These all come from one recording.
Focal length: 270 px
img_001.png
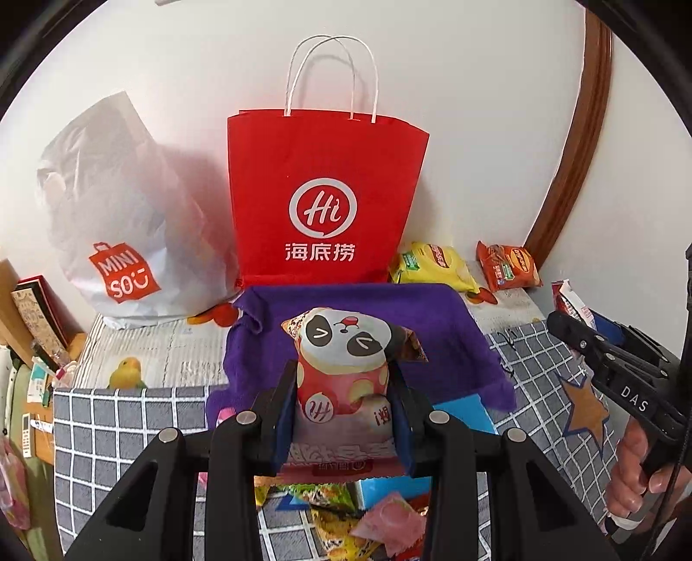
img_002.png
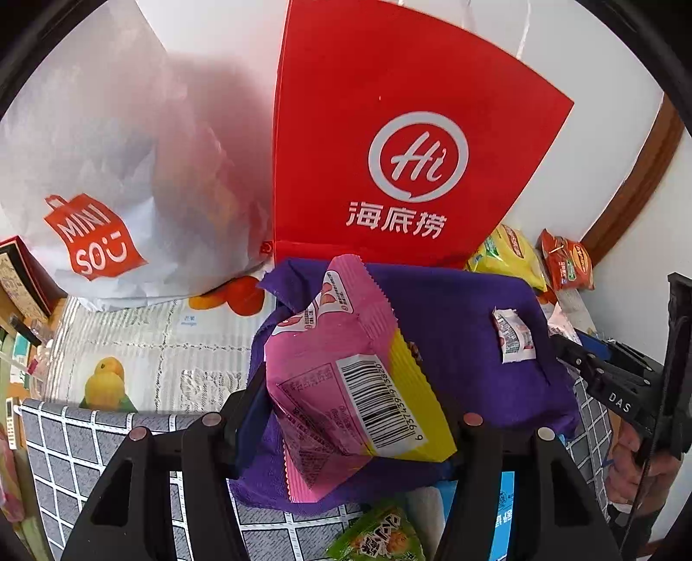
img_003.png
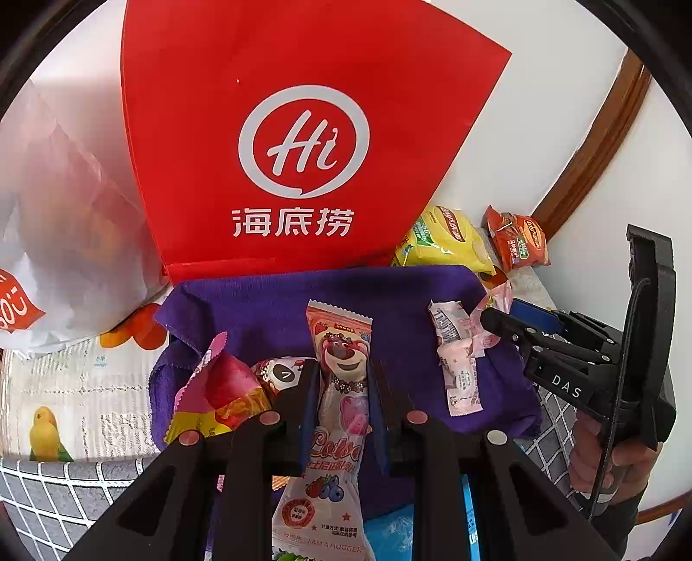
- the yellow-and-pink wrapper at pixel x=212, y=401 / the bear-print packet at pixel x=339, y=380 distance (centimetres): 7
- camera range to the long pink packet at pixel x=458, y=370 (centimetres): 23
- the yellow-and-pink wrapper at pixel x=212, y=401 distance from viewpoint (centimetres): 12
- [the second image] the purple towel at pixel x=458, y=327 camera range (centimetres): 28
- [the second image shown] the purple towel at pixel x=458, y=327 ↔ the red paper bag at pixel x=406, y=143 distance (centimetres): 20
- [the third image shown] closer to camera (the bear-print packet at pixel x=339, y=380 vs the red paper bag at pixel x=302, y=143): bear-print packet
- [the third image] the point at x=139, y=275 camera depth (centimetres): 19
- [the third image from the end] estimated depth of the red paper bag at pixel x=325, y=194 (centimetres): 30
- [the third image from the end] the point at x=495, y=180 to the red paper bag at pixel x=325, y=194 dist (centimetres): 38
